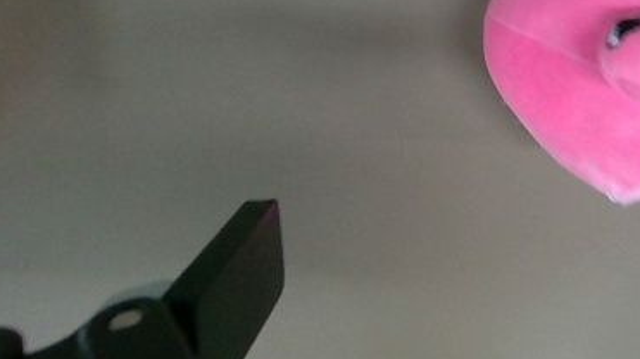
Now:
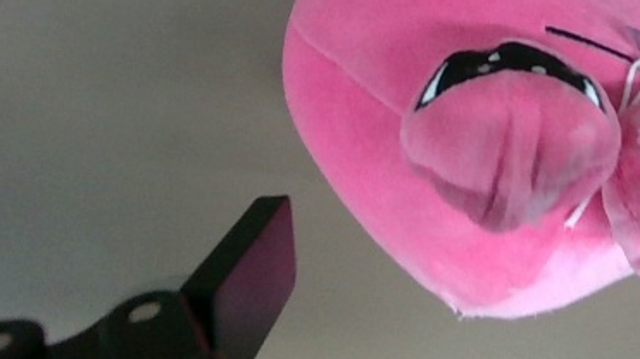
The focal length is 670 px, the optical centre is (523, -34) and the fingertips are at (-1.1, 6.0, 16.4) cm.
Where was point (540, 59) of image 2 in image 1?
out of view
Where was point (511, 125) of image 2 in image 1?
out of view
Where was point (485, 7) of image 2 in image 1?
out of view
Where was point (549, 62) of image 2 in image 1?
out of view
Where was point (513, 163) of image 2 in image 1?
out of view
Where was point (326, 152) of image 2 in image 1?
[529, 98]
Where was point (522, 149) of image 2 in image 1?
out of view
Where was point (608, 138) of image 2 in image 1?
out of view
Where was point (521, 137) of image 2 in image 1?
out of view
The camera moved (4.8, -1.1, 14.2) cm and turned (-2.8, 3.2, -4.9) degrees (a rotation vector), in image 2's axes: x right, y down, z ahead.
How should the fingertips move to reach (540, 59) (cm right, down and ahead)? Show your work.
Same point in image 1: out of view, so can't triangulate
Estimated depth ~ 18.2 cm
Right of the camera = (x - centre x) * depth / focal length = (540 - 523) * 18.2 / 670 = 0.5 cm
Down from the camera = (y - centre y) * depth / focal length = (59 - (-34)) * 18.2 / 670 = 2.5 cm
Offset = (right, down, depth) - fingertips = (0.5, 2.5, 18.2) - (-1.1, 6.0, 16.4) = (1.6, -3.5, 1.8) cm
Would closing now pinch that exact spot? no
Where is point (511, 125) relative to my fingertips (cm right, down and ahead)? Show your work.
Same point in image 1: out of view, so can't triangulate
Estimated depth ~ 16.6 cm
Right of the camera = (x - centre x) * depth / focal length = (511 - 523) * 16.6 / 670 = -0.3 cm
Down from the camera = (y - centre y) * depth / focal length = (125 - (-34)) * 16.6 / 670 = 3.9 cm
Offset = (right, down, depth) - fingertips = (-0.3, 3.9, 16.6) - (-1.1, 6.0, 16.4) = (0.8, -2.1, 0.2) cm
Would closing now pinch that exact spot? no
